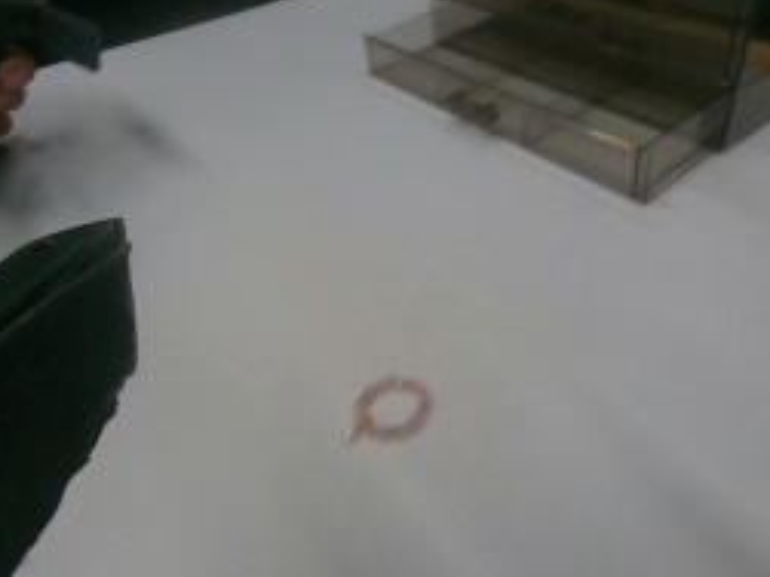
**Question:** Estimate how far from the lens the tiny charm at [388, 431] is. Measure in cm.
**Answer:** 23.2

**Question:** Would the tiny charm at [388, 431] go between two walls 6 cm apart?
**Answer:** yes

